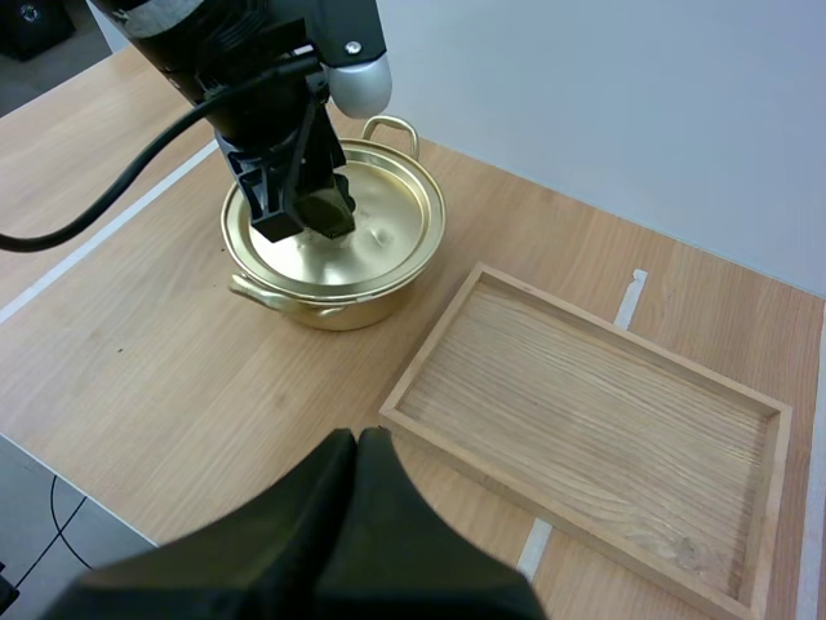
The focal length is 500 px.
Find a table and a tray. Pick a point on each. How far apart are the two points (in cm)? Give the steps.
Table: at (156, 389), depth ≈ 37.4 cm
Tray: at (435, 339), depth ≈ 38.3 cm
Gap across the image ≈ 21.3 cm
Depth gap = 38.3 − 37.4 = 0.9 cm
Distance = √(gap across the image² + depth gap²) = √(21.3² + 0.9²) = 21.3 cm
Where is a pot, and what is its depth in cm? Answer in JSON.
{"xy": [338, 309], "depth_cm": 35.5}
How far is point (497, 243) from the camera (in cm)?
47.2
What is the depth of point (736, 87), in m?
0.366
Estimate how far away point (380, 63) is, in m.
0.239
